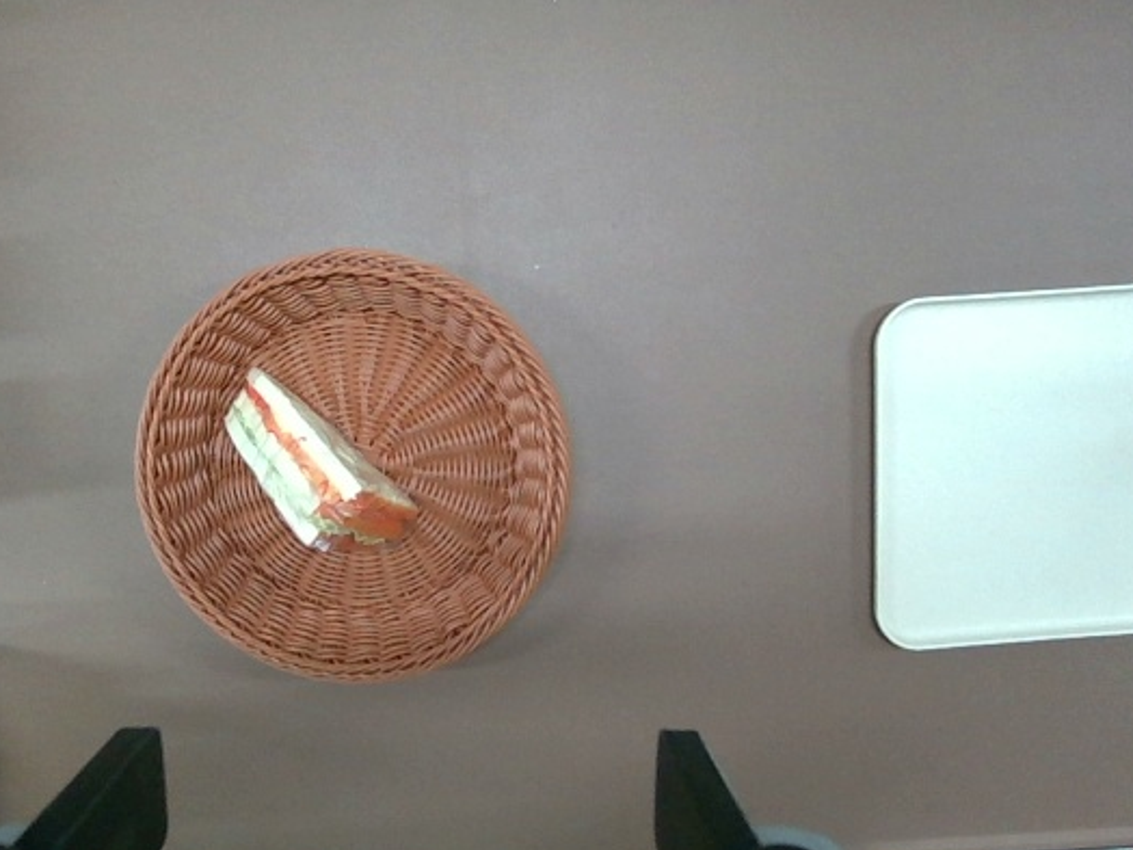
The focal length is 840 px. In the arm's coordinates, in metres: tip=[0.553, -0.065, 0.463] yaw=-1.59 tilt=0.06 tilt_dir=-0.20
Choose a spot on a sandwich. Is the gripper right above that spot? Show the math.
Sandwich: pixel (331, 496)
Spot straight below the gripper: (452, 483)
Gap right in the image ≈ -0.069 m
Gap up in the image ≈ 0.007 m
Image right, in the arm's axes = (cos(yaw), sin(yaw)) = (cos(-1.59), sin(-1.59)) = (-0.019, -1.000)
Image up, in the arm's axes = (-sin(yaw), cos(yaw)) = (1.000, -0.019)
Move = gap right · image right + gap up · image up = -0.069 · (-0.019, -1.000) + 0.007 · (1.000, -0.019) = (0.008, 0.069) m
New position = tip + move = (0.553, -0.065) + (0.008, 0.069) = (0.561, 0.004) m
Distance to move = √(0.008² + 0.069²) = 0.069 m
Lined up (within 0.02 m)? 0.069 ≥ 0.02, so no
